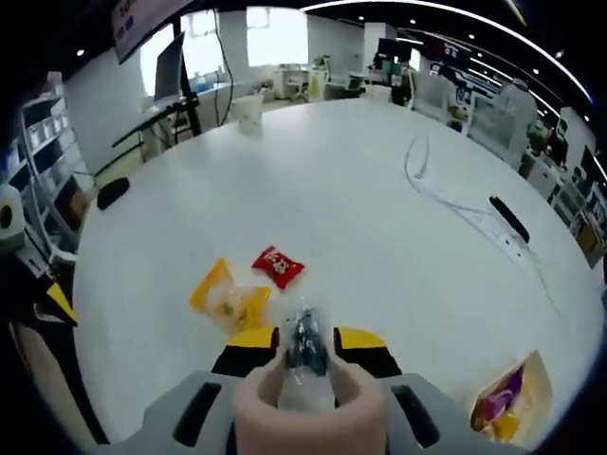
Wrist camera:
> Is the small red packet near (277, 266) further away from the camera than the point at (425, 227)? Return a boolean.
False
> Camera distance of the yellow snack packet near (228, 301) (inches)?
5.5 in
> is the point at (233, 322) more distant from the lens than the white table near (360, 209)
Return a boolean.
False
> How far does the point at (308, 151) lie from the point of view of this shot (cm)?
34.0 cm
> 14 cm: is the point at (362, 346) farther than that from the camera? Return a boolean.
False
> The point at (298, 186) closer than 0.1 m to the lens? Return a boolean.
False
